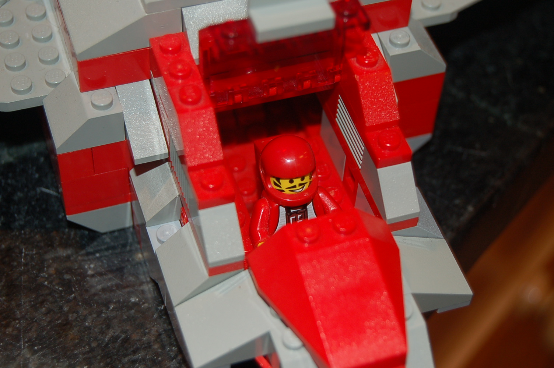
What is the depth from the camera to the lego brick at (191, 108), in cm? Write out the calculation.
Edge pixels: (168, 34), (207, 164)
Actual span across the line of sight ~ 2.9 cm
Apparent span = sqrt((207 - 168)**2 + (164 - 34)**2) = 136 px
Focal length ~ 1200 px
Distance from the camera = focal length * actual span / apparent span = 1200 * 2.9 / 136 = 25.6 cm
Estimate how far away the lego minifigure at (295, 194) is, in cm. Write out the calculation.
Edge pixels: (252, 244), (338, 204)
Actual span across the line of sight ~ 2.2 cm
Apparent span = sqrt((338 - 252)**2 + (244 - 204)**2) = 95 px
Distance from the camera = focal length * actual span / apparent span = 1200 * 2.2 / 95 = 27.8 cm
